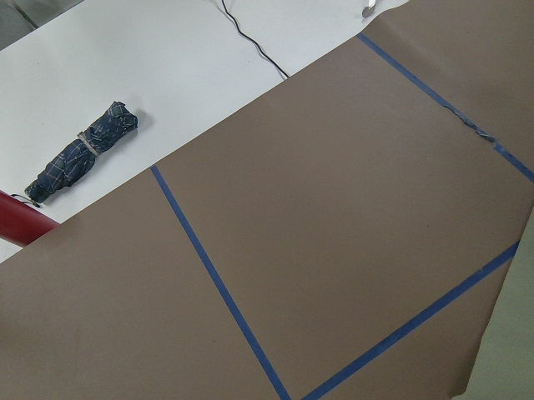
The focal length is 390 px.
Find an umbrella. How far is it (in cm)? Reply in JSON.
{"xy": [73, 162], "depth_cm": 73.5}
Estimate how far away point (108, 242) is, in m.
0.57
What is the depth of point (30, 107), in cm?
88.2
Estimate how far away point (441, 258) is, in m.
0.47
